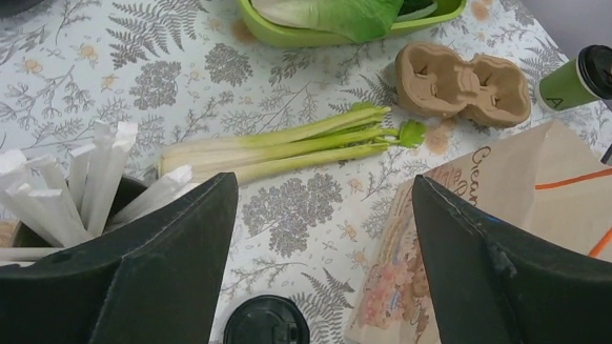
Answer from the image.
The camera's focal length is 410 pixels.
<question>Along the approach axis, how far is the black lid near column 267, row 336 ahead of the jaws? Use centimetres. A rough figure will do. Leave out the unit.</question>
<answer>3</answer>
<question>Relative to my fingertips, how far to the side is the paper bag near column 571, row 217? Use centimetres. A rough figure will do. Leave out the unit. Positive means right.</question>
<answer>20</answer>
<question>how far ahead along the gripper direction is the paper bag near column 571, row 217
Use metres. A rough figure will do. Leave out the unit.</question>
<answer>0.08</answer>
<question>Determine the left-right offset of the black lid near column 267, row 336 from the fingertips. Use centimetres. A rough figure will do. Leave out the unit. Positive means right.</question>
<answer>-7</answer>
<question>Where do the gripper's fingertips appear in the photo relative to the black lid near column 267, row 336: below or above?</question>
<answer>above</answer>
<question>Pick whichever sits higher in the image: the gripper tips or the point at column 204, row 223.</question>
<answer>the gripper tips</answer>
